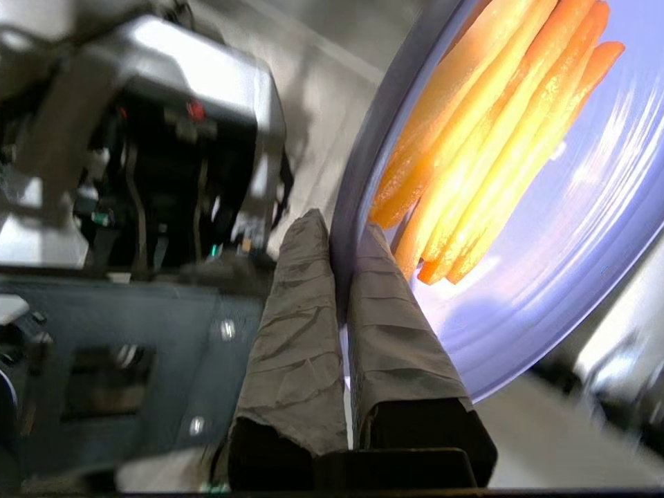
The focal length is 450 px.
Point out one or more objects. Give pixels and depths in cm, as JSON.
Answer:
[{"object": "fries", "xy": [491, 124], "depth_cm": 15.2}]

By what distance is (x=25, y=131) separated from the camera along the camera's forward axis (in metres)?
0.696

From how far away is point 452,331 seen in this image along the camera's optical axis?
214 millimetres

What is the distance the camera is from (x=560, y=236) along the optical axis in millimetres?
222

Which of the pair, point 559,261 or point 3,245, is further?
point 3,245

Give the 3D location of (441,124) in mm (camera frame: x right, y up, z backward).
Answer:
(32, 37, -140)

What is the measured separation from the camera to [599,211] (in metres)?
0.222

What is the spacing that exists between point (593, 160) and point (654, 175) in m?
0.033

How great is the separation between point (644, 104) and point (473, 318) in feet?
0.368

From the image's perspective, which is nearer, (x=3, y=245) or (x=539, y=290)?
(x=539, y=290)

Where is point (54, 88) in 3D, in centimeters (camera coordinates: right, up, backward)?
(-44.8, 25.9, -68.8)

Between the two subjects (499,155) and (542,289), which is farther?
(542,289)

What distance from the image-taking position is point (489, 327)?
224mm

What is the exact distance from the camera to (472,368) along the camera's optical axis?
22.1cm

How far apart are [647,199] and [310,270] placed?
19.0 centimetres

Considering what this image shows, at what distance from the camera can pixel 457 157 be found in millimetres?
151

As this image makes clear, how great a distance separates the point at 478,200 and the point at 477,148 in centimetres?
2.2

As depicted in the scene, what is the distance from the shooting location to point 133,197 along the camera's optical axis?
2.752 ft
